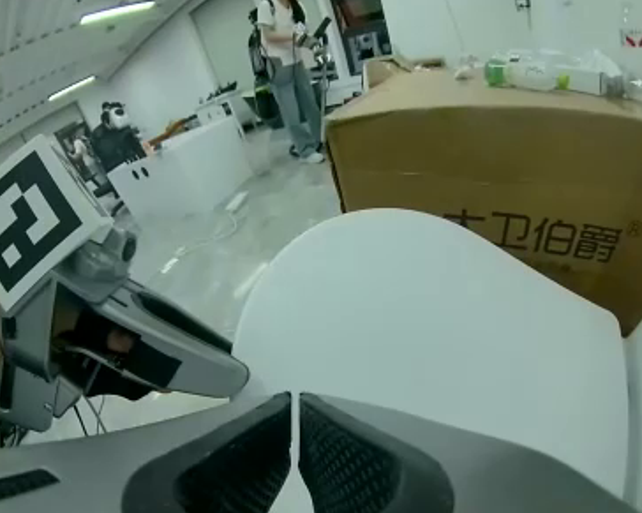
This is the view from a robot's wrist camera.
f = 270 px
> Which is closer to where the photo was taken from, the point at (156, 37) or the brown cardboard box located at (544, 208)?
The brown cardboard box located at (544, 208), I think.
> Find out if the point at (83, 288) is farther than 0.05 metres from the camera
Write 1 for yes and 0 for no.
1
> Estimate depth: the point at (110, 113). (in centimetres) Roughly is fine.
The camera is 240 centimetres from the point at (110, 113).
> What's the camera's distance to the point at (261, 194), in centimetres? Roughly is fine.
195 centimetres or so.
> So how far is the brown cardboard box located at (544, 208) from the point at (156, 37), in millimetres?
Somewhere around 5959 millimetres.
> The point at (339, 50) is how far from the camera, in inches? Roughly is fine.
The camera is 128 inches from the point at (339, 50).
